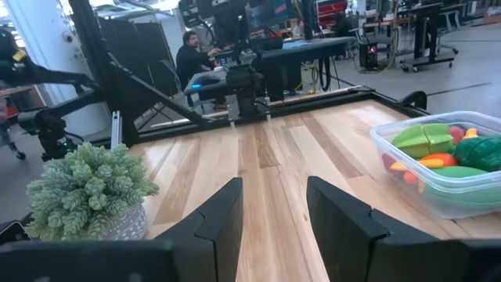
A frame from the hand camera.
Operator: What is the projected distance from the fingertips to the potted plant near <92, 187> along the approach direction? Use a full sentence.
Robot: The approach-axis offset between the TCP and the potted plant near <92, 187> is 15.3 cm.
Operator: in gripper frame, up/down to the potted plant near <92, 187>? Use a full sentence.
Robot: In the wrist view, the vertical jog that puts the tool tip in line with the potted plant near <92, 187> is 9.2 cm down.
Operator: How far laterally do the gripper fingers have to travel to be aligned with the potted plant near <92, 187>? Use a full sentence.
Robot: The TCP must translate sideways to align with the potted plant near <92, 187>, by 19.0 cm to the left.
